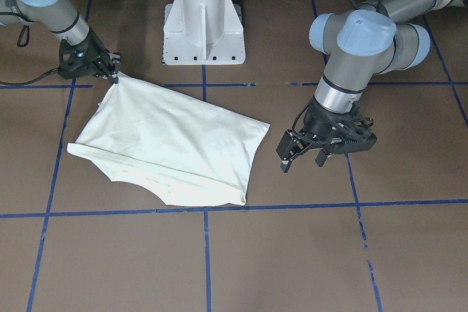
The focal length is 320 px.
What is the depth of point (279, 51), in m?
1.07
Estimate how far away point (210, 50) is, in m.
1.03
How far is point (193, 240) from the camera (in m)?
0.80
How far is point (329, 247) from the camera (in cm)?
80.7
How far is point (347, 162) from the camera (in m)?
0.91
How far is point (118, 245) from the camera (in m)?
0.78
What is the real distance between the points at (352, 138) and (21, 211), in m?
0.80
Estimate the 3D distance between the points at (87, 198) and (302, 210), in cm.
56.2
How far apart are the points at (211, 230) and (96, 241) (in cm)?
28.1
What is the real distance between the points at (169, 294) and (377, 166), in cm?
65.4
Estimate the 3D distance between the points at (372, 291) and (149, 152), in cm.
66.0
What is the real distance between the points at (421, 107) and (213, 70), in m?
0.66
